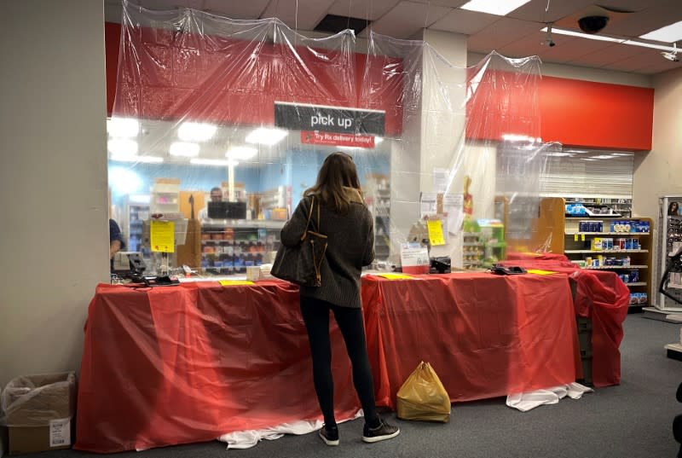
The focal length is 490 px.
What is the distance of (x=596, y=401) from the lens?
3.34 meters

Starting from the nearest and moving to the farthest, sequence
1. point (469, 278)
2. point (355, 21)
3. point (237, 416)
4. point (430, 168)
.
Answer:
point (237, 416)
point (469, 278)
point (430, 168)
point (355, 21)

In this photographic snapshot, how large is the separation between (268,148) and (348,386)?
1.65 metres

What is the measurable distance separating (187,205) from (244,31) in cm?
119

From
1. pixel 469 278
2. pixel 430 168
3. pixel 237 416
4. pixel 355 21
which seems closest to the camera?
pixel 237 416

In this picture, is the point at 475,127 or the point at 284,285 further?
the point at 475,127

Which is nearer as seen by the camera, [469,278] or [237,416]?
[237,416]

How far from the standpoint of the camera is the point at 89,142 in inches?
108

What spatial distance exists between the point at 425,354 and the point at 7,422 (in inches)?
90.1

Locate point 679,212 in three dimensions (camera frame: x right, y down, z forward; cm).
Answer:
(455, -22, 666)

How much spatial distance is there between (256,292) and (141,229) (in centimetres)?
85

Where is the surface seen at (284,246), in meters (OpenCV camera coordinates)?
(-0.29, 0.09, 2.54)

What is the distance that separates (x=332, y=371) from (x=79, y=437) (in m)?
1.35

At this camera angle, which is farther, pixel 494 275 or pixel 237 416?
pixel 494 275

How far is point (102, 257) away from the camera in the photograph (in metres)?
2.81

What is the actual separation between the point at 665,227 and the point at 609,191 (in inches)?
35.4

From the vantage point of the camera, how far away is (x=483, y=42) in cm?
571

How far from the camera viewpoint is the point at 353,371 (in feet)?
8.58

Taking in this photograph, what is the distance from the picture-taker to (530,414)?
10.1 feet

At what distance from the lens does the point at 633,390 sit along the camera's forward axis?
3596mm

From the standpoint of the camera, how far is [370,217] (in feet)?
8.70

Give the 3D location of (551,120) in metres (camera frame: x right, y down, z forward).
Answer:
(2.79, -1.44, 6.56)

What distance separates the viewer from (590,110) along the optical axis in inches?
268
